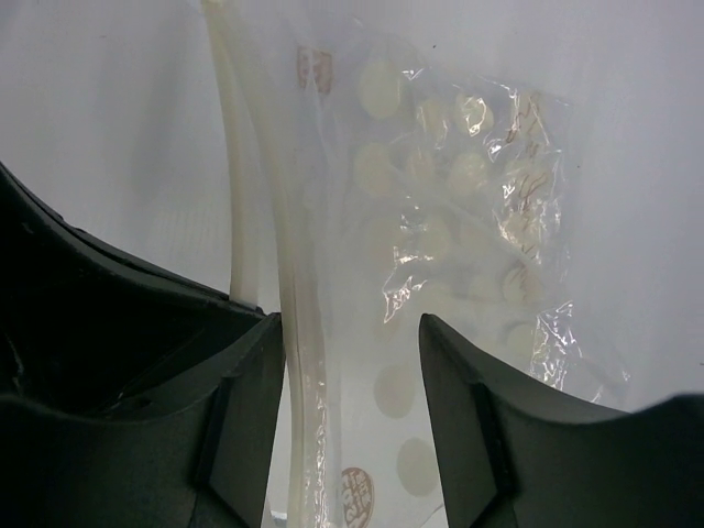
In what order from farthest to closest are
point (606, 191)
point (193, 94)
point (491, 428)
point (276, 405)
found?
1. point (606, 191)
2. point (193, 94)
3. point (276, 405)
4. point (491, 428)

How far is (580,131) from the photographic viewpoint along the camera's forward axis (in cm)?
30.8

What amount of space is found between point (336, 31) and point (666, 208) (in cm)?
27.2

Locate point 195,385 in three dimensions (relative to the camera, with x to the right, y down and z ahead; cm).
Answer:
(-3.2, 2.3, 8.5)

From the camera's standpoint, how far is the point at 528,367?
0.320 m

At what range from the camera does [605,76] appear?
12.05 inches

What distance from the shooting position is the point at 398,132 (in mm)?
300

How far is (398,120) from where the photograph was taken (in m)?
0.300

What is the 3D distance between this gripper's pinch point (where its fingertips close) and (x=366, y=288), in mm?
159

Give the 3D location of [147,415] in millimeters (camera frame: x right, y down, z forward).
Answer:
(-32, 22, 65)

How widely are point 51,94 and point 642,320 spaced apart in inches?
17.73

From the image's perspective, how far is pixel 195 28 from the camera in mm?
286

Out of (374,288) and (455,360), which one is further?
(374,288)

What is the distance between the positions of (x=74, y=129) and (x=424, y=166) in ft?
0.785

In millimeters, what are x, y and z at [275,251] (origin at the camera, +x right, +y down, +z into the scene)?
(-57, -12, 304)

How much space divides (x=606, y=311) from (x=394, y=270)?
0.539ft

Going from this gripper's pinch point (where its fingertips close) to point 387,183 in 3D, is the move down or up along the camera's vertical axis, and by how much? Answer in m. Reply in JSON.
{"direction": "up", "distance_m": 0.079}

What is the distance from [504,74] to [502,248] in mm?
123

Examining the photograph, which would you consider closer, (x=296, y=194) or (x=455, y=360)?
(x=455, y=360)

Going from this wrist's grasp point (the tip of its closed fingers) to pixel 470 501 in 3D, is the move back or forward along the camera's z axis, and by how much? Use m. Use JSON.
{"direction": "back", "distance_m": 0.063}

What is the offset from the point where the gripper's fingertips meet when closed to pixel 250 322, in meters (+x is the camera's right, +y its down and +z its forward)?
(-0.039, 0.001, 0.016)

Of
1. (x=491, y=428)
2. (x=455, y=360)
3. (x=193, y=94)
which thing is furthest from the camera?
(x=193, y=94)

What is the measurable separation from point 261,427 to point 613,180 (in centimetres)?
31.2

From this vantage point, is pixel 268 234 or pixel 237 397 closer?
pixel 237 397

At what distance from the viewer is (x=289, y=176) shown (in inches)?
11.78

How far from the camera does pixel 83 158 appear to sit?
0.947ft

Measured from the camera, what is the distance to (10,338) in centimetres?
9.9
